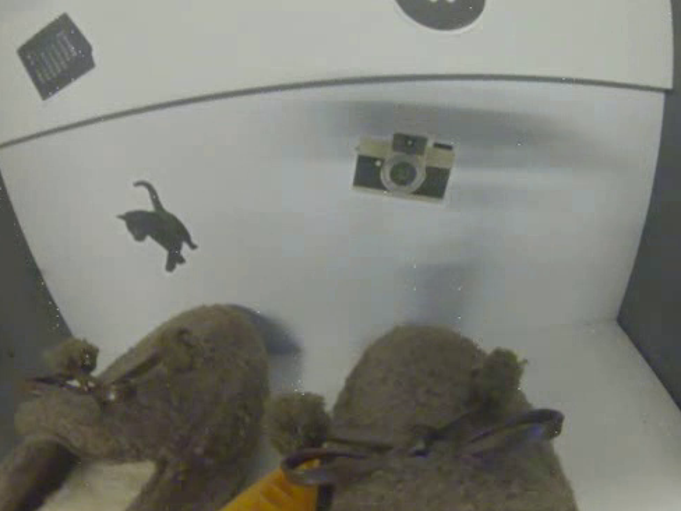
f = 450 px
[INFO] point (359, 189) camera depth: 20.2 cm
[INFO] the white shoe cabinet at pixel (662, 492) camera depth: 12.2 cm
[INFO] point (660, 492) camera depth: 12.2 cm
[INFO] the white shelf at pixel (271, 31) camera depth: 16.2 cm
[INFO] the back wall at pixel (327, 226) camera depth: 21.2 cm
[INFO] point (285, 48) camera depth: 16.6 cm
[INFO] point (229, 278) vs point (394, 50) farther: point (229, 278)
[INFO] range to point (229, 99): 17.8 cm
